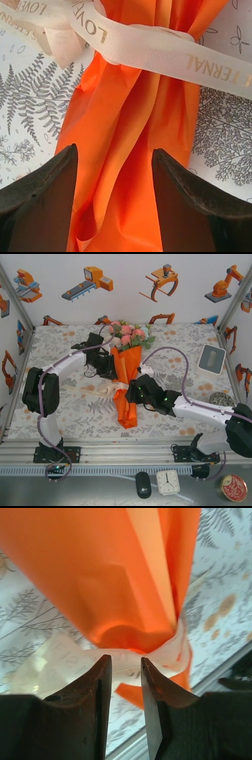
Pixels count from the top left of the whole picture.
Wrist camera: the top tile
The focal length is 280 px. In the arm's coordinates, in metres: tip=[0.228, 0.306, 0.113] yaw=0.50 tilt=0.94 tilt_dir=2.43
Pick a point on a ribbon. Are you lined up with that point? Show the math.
Ribbon: at (158, 49)
Spot straight below the gripper: (147, 144)
Error right in the picture: about 0.015 m
Error up in the picture: about 0.061 m
Picture right, in the arm's axes = (cos(yaw), sin(yaw)) = (cos(0.50), sin(0.50)) = (0.878, 0.479)
Picture up, in the arm's axes = (-sin(yaw), cos(yaw)) = (-0.479, 0.878)
Move = error right * picture right + error up * picture up = 0.015 * (0.878, 0.479) + 0.061 * (-0.479, 0.878) = (-0.016, 0.061) m
New position = tip + move = (0.228, 0.306) + (-0.016, 0.061) = (0.212, 0.367) m
Distance to move = sqrt((-0.016)^2 + 0.061^2) = 0.063 m
Lined up (within 0.02 m)? 0.063 >= 0.02, so no
